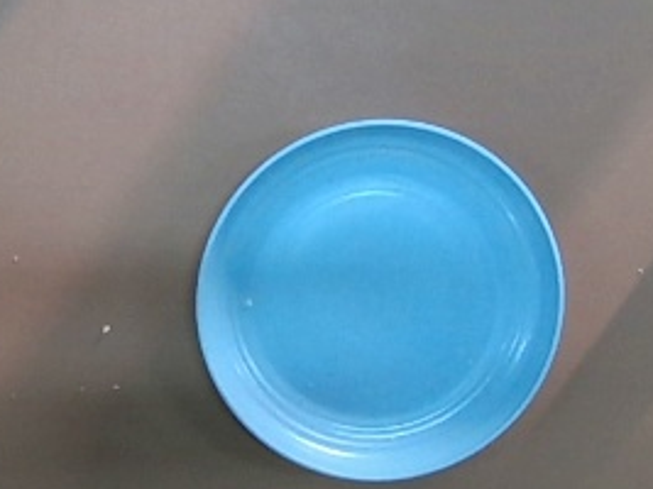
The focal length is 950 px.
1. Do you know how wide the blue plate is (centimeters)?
For the blue plate, the width is 19.8cm.
